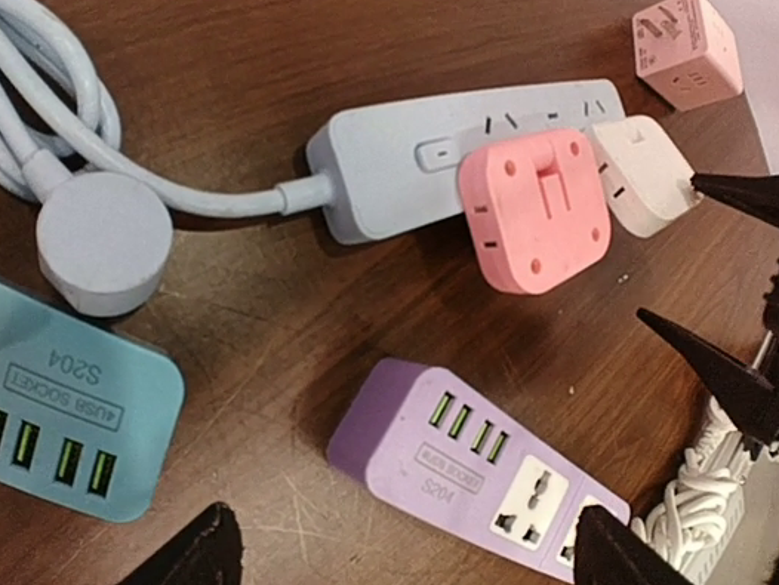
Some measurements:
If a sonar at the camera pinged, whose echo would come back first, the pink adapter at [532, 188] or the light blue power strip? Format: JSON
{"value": "the light blue power strip"}
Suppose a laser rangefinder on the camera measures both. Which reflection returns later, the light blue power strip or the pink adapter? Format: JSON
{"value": "the pink adapter"}
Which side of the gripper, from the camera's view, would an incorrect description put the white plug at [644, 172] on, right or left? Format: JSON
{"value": "left"}
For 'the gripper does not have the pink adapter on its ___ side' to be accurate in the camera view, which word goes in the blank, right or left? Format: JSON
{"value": "left"}
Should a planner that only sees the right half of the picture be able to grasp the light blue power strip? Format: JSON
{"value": "no"}
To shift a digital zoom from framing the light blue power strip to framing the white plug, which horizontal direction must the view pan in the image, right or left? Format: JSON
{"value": "right"}
